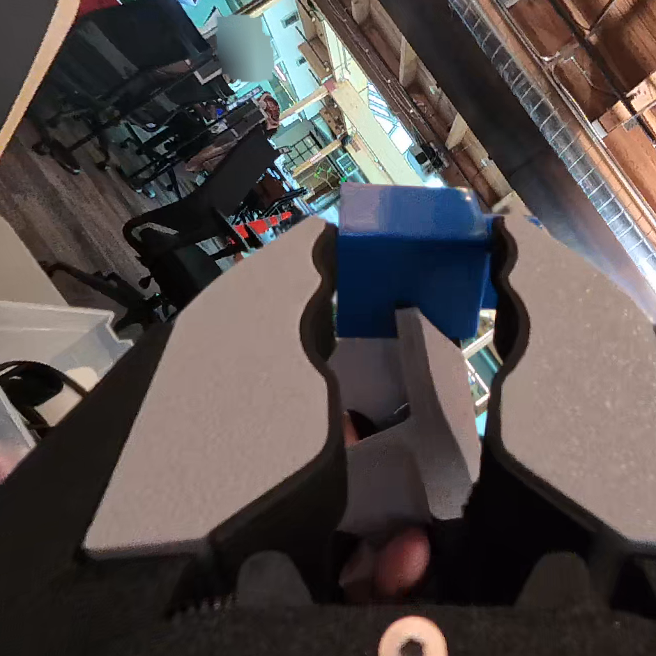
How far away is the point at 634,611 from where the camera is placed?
0.200ft

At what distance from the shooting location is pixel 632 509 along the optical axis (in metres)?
0.062

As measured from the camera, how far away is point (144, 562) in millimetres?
68

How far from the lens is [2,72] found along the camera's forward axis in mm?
333

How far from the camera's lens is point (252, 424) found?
8.0cm

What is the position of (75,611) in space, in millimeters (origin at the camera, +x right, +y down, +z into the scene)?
(-24, 27, 65)

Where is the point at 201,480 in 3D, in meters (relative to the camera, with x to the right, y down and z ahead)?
(-0.014, 0.017, 0.074)

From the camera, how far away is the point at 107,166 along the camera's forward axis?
4.016 metres

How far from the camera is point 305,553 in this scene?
79 mm

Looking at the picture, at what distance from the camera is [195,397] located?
8.5 centimetres

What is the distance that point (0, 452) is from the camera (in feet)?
1.343

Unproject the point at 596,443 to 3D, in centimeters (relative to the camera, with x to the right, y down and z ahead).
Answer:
(3.5, 1.4, 7.0)
